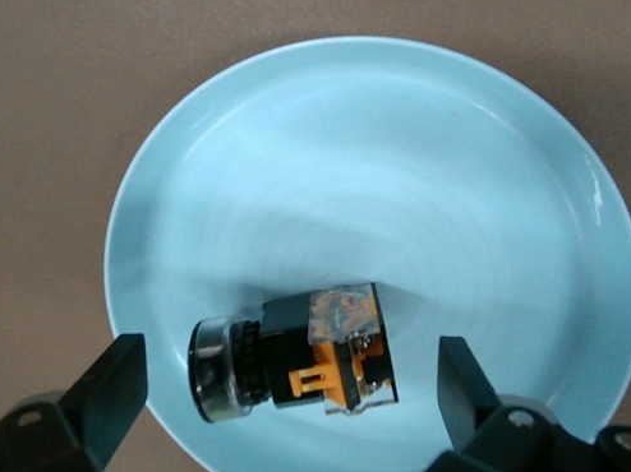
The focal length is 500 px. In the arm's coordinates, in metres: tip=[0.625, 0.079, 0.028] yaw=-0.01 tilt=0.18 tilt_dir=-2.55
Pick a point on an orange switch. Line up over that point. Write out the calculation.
Orange switch: pixel (321, 354)
Going straight down, the gripper lands at: (292, 363)
Offset right in the image: about 0.011 m
Offset up in the image: about 0.007 m
Image right, in the arm's axes = (cos(yaw), sin(yaw)) = (cos(-0.01), sin(-0.01)) = (1.000, -0.010)
Image up, in the arm's axes = (-sin(yaw), cos(yaw)) = (0.010, 1.000)
Move = offset right * image right + offset up * image up = 0.011 * (1.000, -0.010) + 0.007 * (0.010, 1.000) = (0.011, 0.007) m
Target = tip + move = (0.625, 0.079) + (0.011, 0.007) = (0.636, 0.086) m
Length of the move = sqrt(0.011^2 + 0.007^2) = 0.013 m
Lined up already (within 0.02 m)? 0.013 < 0.02, so yes
